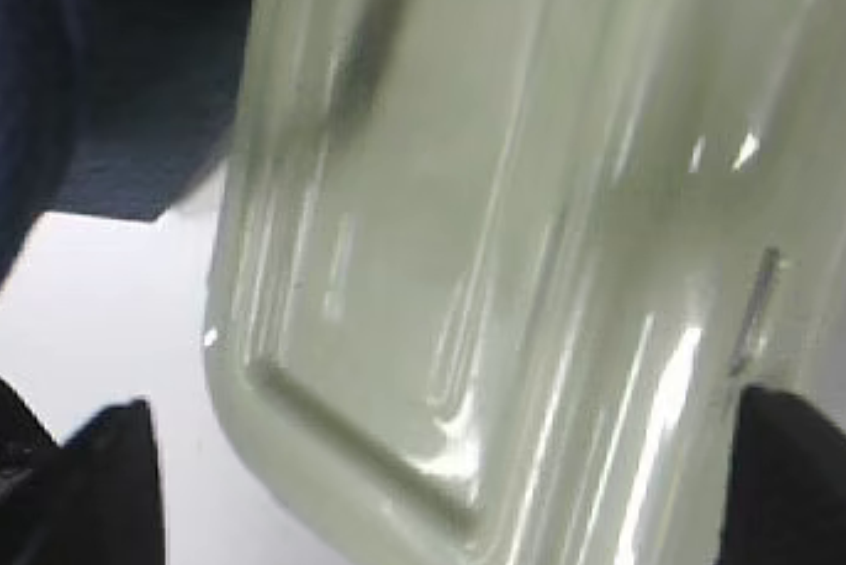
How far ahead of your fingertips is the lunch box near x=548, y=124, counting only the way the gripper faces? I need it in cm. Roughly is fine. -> 6 cm
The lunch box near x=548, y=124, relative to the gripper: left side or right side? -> right
